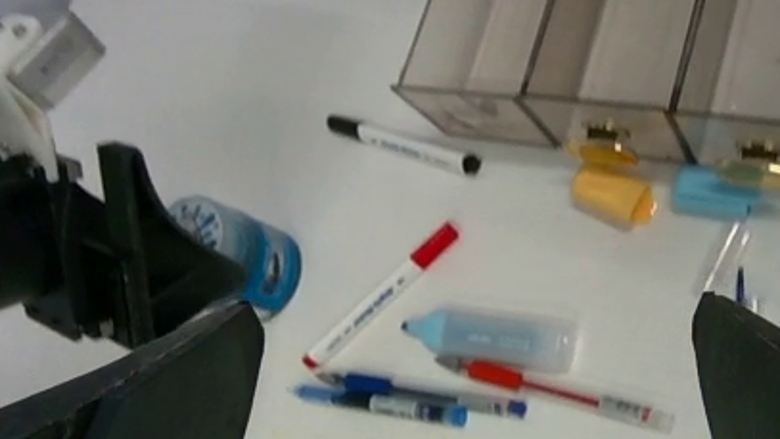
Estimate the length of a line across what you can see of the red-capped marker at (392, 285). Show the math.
Real size ≈ 12.2 cm
Endpoints: (307, 367), (454, 227)
Size in pixels = √((454 − 307)² + (367 − 227)²) = 203 px
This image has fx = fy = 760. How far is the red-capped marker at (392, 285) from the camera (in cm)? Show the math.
Depth = focal length × real size ÷ size in pixels = 760 × 12.2 ÷ 203 = 45.7 cm
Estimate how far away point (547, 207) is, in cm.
42.9
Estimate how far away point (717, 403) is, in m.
0.13
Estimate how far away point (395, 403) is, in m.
0.42
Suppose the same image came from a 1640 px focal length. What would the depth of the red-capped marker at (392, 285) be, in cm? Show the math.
Depth = focal length × real size ÷ size in pixels = 1640 × 12.2 ÷ 203 = 98.6 cm
